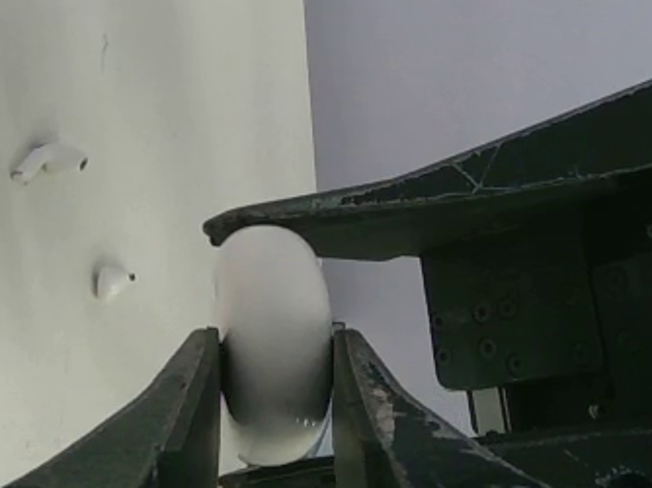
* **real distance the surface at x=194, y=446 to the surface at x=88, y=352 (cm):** 25.3
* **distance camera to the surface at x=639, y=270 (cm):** 17.9
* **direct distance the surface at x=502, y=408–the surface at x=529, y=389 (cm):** 0.9
